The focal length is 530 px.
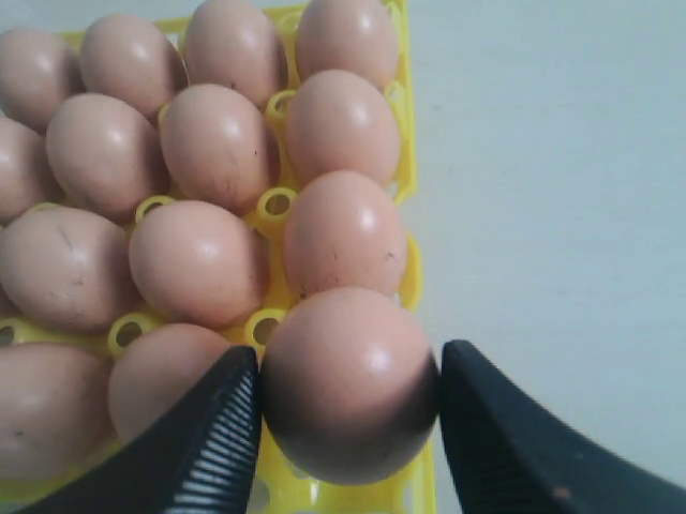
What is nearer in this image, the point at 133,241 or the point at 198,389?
the point at 198,389

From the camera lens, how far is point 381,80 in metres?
0.20

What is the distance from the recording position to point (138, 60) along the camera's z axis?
21.2 centimetres

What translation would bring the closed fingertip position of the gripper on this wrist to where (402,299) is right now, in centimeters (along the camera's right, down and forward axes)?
(1.9, -1.3, 5.6)

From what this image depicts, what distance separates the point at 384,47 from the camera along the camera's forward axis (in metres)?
0.20

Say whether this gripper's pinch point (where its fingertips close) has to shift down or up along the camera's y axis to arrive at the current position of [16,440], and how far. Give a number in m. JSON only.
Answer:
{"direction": "down", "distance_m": 0.024}

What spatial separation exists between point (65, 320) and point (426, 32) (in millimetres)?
221

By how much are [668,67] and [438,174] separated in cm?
11.9

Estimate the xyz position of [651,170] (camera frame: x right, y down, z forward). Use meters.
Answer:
(0.132, -0.028, 0.226)

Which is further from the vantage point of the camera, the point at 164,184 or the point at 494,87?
the point at 494,87

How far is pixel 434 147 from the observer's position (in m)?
0.25

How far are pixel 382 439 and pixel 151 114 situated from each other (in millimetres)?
170

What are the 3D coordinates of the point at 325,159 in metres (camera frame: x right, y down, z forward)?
(-0.005, -0.026, 0.177)

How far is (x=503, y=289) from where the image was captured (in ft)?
0.70

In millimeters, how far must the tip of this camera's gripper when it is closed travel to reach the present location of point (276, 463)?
52

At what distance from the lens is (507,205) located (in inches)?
9.03

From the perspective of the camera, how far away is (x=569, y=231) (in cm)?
21.9

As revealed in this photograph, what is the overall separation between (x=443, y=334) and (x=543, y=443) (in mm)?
133

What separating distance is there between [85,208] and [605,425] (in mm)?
203

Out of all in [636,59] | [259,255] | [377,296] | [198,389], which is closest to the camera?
[198,389]

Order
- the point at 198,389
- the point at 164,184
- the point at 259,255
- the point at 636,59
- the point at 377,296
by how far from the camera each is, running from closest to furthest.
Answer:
the point at 198,389 → the point at 377,296 → the point at 259,255 → the point at 164,184 → the point at 636,59

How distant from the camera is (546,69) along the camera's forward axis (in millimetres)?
260

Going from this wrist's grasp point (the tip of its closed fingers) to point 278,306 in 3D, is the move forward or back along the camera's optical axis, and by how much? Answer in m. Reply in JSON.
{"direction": "forward", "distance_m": 0.060}

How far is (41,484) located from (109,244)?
0.08 metres

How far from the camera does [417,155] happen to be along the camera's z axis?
0.25m

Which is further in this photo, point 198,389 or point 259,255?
point 259,255

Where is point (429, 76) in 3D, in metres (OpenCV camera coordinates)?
(0.045, -0.081, 0.270)
